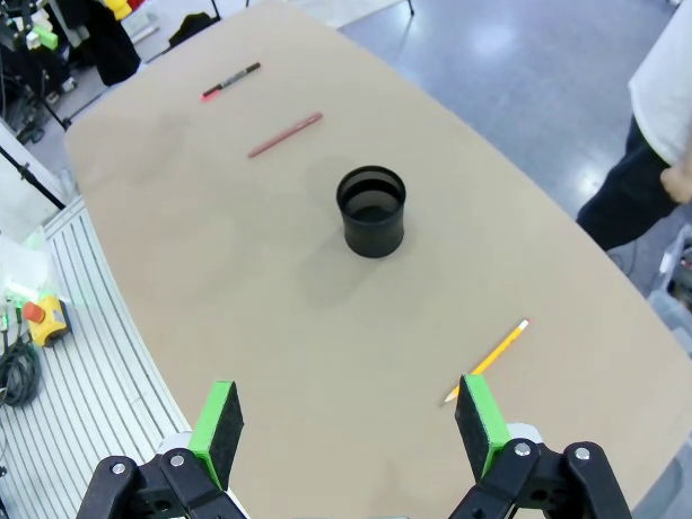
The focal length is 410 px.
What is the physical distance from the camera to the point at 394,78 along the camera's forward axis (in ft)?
2.255

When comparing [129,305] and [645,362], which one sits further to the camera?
[129,305]

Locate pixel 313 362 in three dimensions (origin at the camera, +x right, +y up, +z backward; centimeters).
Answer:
(-4.1, -12.9, -50.4)

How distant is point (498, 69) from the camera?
1941 millimetres

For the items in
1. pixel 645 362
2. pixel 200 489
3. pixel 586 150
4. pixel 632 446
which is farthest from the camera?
pixel 586 150

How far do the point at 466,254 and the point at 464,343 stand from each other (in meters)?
0.123

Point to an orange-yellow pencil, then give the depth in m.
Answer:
[488,359], 0.477 m

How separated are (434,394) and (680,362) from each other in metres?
0.380

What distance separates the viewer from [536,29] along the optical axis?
2.076m

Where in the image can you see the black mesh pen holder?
(373,211)

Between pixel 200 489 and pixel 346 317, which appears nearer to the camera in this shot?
pixel 200 489

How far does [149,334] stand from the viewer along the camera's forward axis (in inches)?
21.23

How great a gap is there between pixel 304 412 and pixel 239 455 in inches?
3.98

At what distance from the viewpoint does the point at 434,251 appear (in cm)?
54.8

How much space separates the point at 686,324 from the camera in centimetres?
115.7

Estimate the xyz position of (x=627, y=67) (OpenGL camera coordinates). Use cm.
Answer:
(174.6, 121.4, -193.0)

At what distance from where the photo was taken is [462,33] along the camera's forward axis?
6.827ft

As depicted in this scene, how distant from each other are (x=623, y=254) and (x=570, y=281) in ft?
4.196

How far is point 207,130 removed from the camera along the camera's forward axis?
683mm
